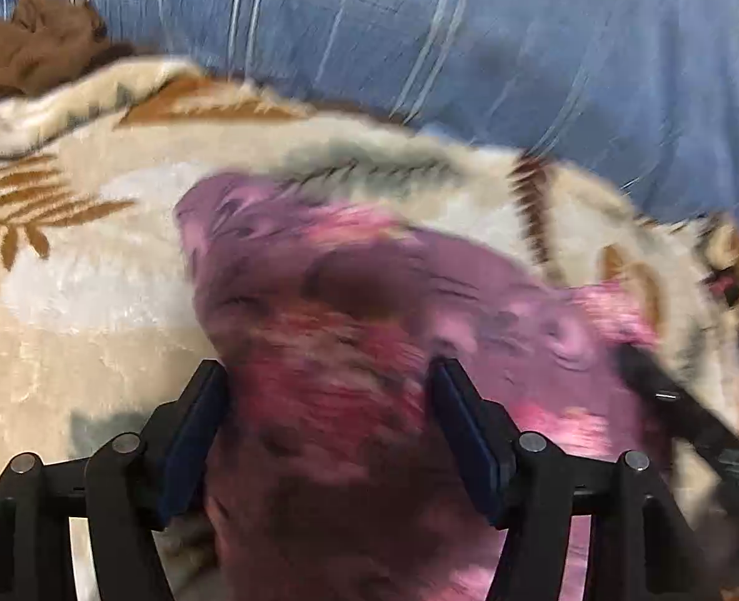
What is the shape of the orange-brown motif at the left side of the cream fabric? It is shaped like a leafy frond with several narrow leaflets.
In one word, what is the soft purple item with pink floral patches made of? Fabric
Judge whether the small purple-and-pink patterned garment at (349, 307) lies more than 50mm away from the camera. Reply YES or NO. YES
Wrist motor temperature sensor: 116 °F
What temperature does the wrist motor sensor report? The wrist motor sensor reports a temperature of 116 °F.
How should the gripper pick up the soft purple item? Pinch a fold and lift gently.
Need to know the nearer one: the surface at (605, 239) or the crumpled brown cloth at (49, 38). The crumpled brown cloth at (49, 38) is in front.
